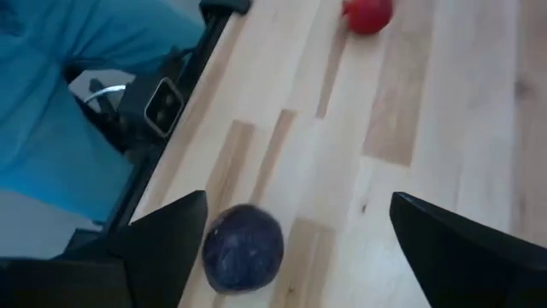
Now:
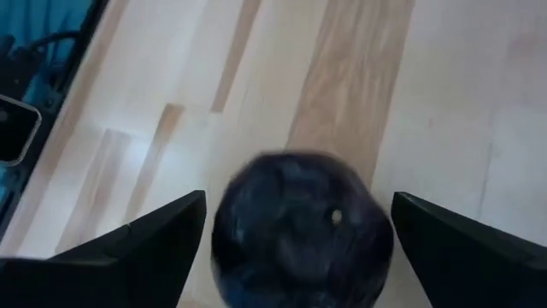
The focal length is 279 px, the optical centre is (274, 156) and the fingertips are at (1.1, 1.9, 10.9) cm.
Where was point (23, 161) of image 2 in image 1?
[169, 133]
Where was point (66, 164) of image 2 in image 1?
[201, 140]
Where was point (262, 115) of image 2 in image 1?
[349, 124]
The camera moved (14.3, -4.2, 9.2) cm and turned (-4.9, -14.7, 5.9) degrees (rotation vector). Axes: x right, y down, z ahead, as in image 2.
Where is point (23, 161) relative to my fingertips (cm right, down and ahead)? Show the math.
In image 1: (169, 133)
Lens distortion: small
With the camera's turn undone = (169, 133) rotated by (4.9, 14.7, -5.9) degrees = (242, 118)
Parallax in x = 242 - 23 = 219 px
Pixels from centre = 242 - 274 = -32 px
Depth = (focal length * move right - pixels from centre * move ahead) / parallax = (279 * 14.3 - (-32) * 9.2) / 219 = (3989.7 - (-294.4)) / 219 = 4284.1 / 219 = 19.6 cm
Right of the camera: about -17.9 cm
Down from the camera: about 0.4 cm
Offset = (right, down, depth) - fingertips = (-17.9, 0.4, 19.6) - (1.1, 1.9, 10.9) = (-19.0, -1.5, 8.7) cm
Would the fingertips close on that exact spot? no
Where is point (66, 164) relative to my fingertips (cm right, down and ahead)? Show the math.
In image 1: (201, 140)
Lens distortion: small
With the camera's turn undone = (201, 140) rotated by (4.9, 14.7, -5.9) degrees = (271, 121)
Parallax in x = 271 - 66 = 205 px
Pixels from centre = 271 - 274 = -3 px
Depth = (focal length * move right - pixels from centre * move ahead) / parallax = (279 * 14.3 - (-3) * 9.2) / 205 = (3989.7 - (-27.6)) / 205 = 4017.3 / 205 = 19.6 cm
Right of the camera: about -14.8 cm
Down from the camera: about 0.6 cm
Offset = (right, down, depth) - fingertips = (-14.8, 0.6, 19.6) - (1.1, 1.9, 10.9) = (-15.9, -1.3, 8.7) cm
Would the fingertips close on that exact spot? no
